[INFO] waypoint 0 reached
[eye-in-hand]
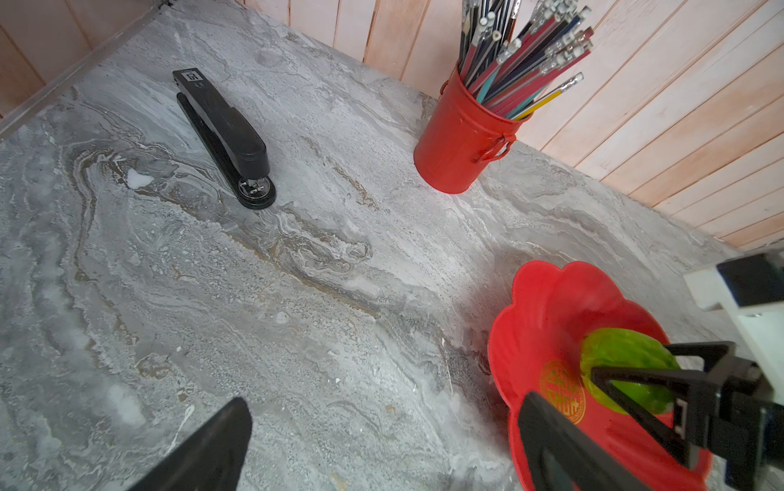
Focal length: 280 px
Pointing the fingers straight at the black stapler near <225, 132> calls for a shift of thirteen centimetres left and seven centimetres up.
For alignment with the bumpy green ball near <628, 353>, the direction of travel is right.
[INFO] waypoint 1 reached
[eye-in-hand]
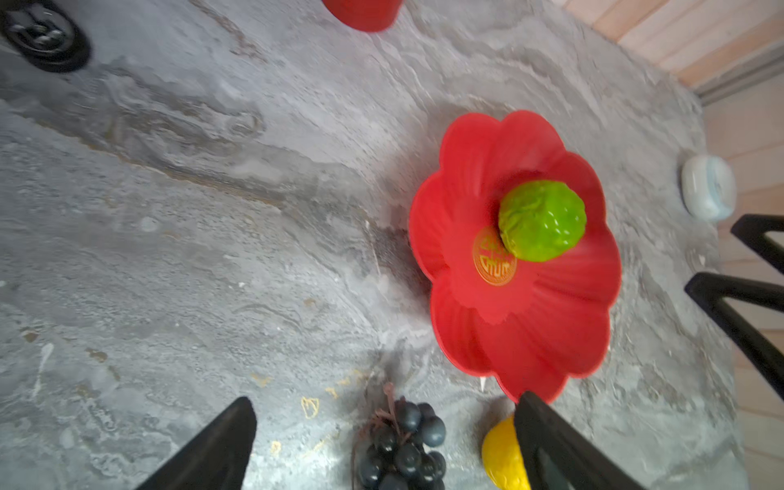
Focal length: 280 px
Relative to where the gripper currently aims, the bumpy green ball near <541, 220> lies fifteen centimetres right and zero centimetres up.
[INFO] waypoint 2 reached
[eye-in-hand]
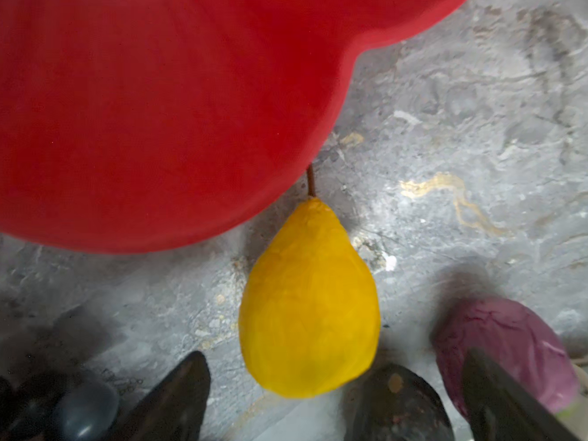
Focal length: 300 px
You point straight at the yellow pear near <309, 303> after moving one centimetre left and two centimetres up.
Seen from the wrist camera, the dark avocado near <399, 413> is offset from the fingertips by three centimetres right.
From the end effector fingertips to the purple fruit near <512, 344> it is nine centimetres.
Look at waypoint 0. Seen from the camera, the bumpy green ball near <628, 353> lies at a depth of twenty-five centimetres.
